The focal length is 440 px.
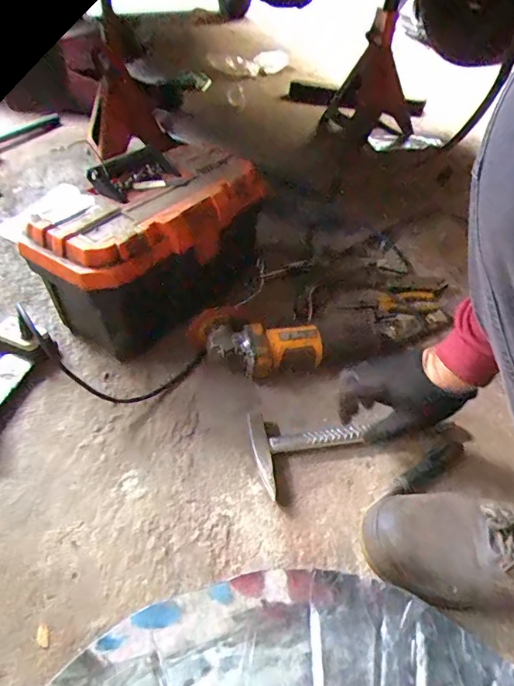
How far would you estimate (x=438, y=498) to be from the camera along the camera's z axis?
479mm

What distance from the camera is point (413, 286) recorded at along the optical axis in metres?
0.833

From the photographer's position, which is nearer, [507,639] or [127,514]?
[507,639]

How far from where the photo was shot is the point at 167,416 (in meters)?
0.623

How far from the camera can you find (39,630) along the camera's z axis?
42.9 cm

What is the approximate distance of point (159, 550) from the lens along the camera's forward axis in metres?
0.492

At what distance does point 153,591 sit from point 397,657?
0.245 meters

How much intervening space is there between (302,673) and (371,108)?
1.446 m

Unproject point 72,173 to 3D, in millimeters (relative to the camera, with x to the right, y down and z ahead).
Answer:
(-597, -550, 1431)

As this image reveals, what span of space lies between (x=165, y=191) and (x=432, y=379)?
18.75 inches

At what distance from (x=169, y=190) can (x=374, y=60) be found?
1034 mm

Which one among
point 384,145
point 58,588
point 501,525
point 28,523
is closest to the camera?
point 501,525

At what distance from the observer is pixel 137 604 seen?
1.492ft

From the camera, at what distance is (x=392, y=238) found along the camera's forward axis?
0.943m

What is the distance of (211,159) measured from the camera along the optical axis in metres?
0.777

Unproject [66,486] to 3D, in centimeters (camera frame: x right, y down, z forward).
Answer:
(-23.5, 17.8, 54.7)

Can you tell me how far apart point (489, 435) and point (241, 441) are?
1.094 feet

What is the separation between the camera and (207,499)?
0.535 m

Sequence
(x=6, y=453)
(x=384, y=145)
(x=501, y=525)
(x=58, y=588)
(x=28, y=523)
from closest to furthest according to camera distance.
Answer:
(x=501, y=525), (x=58, y=588), (x=28, y=523), (x=6, y=453), (x=384, y=145)

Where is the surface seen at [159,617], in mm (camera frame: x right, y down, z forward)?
(-87, 245, 395)

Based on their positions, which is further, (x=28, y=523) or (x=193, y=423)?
(x=193, y=423)

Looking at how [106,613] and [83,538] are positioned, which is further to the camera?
[83,538]

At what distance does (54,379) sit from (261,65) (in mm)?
1782
